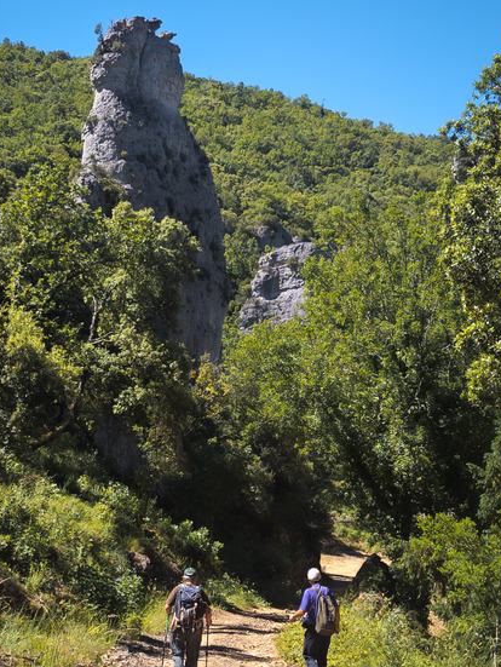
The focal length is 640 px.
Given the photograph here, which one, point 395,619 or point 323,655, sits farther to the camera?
point 395,619

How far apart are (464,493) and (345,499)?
3551 millimetres

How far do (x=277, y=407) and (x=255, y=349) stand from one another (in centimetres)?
352

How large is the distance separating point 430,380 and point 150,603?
27.3 feet

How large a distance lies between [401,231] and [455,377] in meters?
4.81

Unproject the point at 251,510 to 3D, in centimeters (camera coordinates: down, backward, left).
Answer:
(812, -2899, -3)

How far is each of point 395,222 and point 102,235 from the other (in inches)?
336

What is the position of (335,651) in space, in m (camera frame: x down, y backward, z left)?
(5.13, -10.09, -1.38)

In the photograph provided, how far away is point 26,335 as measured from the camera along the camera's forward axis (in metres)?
12.1

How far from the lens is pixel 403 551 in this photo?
1490 centimetres

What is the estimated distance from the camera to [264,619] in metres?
18.3

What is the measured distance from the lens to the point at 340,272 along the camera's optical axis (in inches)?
755

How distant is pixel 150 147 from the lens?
50.0 m

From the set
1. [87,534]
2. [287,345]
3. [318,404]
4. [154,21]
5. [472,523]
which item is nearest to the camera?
[472,523]

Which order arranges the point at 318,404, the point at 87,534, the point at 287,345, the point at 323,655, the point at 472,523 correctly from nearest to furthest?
the point at 323,655 → the point at 472,523 → the point at 87,534 → the point at 318,404 → the point at 287,345

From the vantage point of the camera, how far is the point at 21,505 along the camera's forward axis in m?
11.8

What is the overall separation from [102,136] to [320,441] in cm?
3837

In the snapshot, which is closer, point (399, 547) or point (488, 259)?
point (488, 259)

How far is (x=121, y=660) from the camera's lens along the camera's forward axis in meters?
8.85

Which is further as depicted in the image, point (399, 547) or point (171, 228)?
point (171, 228)

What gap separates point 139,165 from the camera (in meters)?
47.6

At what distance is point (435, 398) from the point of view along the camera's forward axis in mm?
15623

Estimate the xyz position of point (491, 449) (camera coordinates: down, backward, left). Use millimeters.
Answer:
(2481, -13587, -5148)
